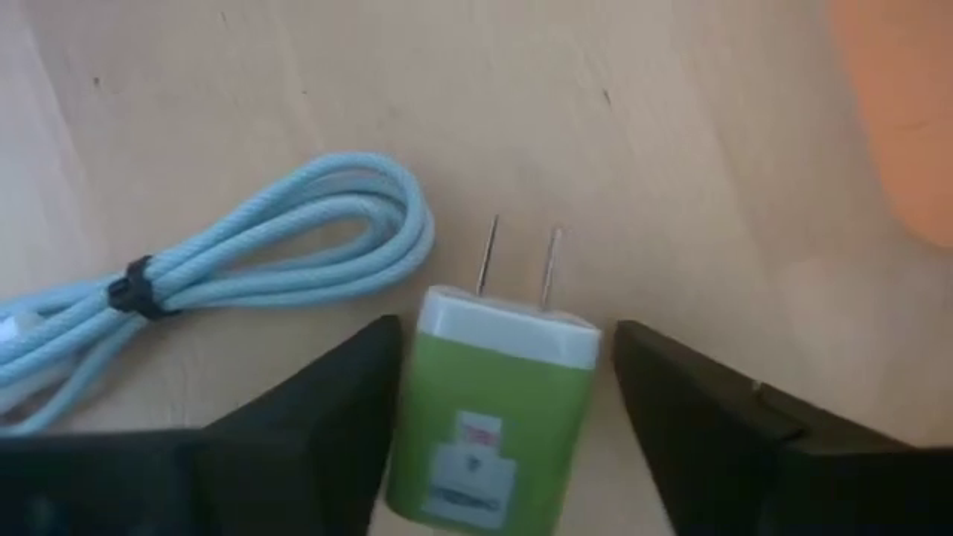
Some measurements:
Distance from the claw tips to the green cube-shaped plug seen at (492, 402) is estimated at 0.024 meters.
